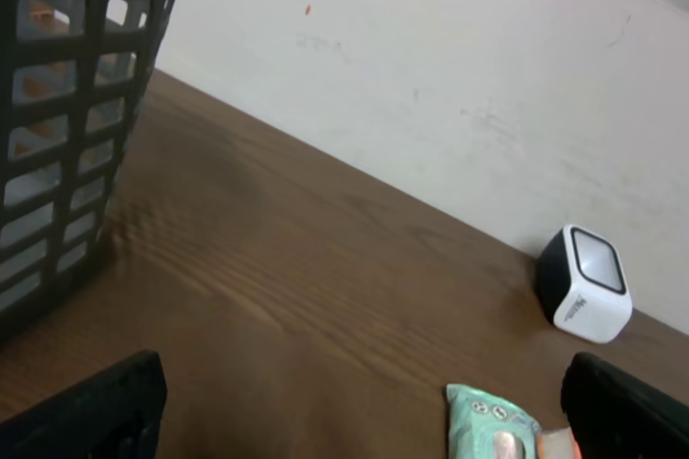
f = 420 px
Q1. Is the green pouch @ (x=491, y=426) on the gripper's right or left side?
[a] right [b] left
A1. a

Q2. Up or down from the gripper's aim in the wrist cam: how far to the green pouch @ (x=491, y=426)?
[a] 18.0 cm up [b] 18.0 cm down
A2. b

Q3. find the forward offset of the green pouch @ (x=491, y=426) from the fingertips along the approach axis
[a] 12.9 cm [b] 7.7 cm
A3. a

